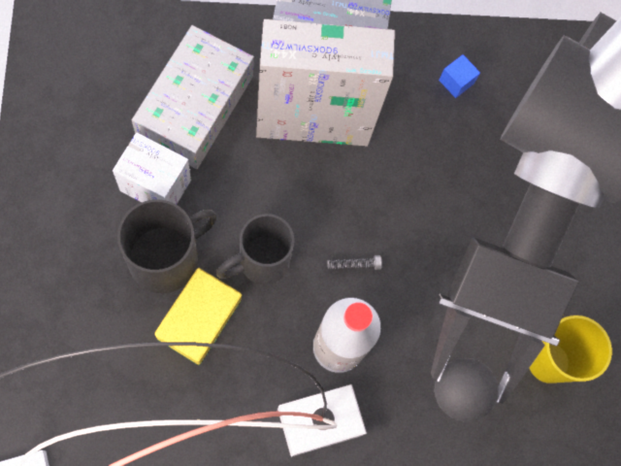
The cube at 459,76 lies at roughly 4 ft from the camera.
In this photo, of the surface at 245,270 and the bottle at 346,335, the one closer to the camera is the bottle at 346,335.
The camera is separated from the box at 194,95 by 4 ft.
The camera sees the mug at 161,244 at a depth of 4 ft.
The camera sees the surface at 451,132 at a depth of 4 ft.
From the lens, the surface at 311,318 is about 4 ft away.
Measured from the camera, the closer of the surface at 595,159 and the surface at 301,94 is the surface at 595,159.
